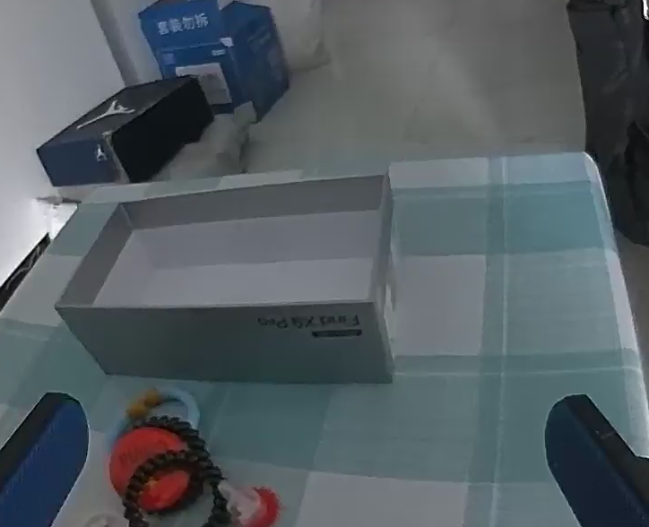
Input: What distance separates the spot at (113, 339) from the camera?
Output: 0.294 meters
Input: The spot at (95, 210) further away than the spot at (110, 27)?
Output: no
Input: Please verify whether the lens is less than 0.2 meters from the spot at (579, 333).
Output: no
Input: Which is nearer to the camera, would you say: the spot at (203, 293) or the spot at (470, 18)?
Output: the spot at (203, 293)
